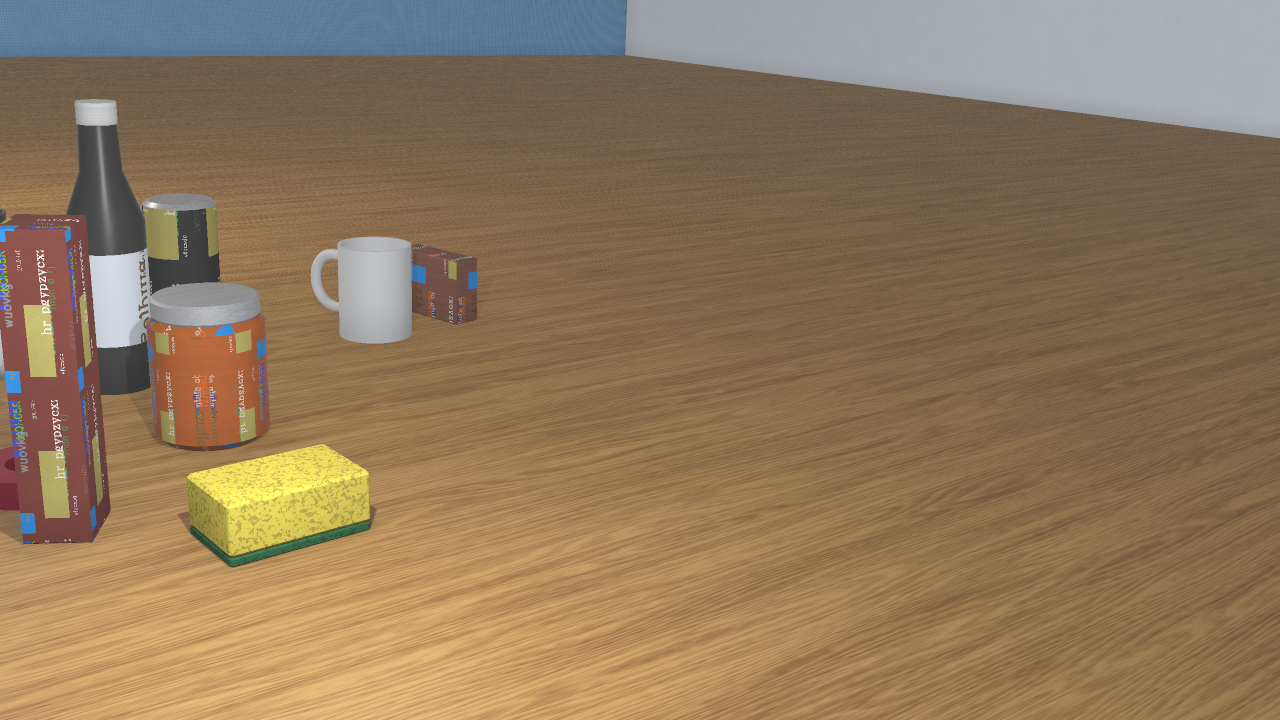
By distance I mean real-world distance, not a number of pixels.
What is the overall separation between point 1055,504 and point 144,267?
725 mm

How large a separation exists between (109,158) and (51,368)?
30.9 centimetres

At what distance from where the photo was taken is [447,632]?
683 mm

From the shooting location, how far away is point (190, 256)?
3.875 ft

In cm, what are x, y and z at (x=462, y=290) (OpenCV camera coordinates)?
(-17.7, -6.9, 126.2)

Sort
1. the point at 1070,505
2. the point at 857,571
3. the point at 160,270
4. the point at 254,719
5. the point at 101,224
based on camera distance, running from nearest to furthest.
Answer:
1. the point at 254,719
2. the point at 857,571
3. the point at 1070,505
4. the point at 101,224
5. the point at 160,270

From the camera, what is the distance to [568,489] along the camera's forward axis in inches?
34.59

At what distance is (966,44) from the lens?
13.490 ft

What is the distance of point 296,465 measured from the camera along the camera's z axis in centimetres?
79.4

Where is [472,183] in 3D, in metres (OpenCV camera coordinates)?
(-0.277, -0.292, 2.092)

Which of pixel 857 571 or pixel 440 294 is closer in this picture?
pixel 857 571

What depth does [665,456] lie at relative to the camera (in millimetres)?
947

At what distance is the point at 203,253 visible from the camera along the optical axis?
1.189 metres

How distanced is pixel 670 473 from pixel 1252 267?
1.158 m

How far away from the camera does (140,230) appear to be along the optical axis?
1.008 metres

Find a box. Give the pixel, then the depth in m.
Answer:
(444,284), 1.265 m

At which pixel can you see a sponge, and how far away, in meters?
(278, 504), 0.753 meters

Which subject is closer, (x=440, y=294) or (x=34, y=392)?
(x=34, y=392)

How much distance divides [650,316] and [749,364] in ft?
0.598
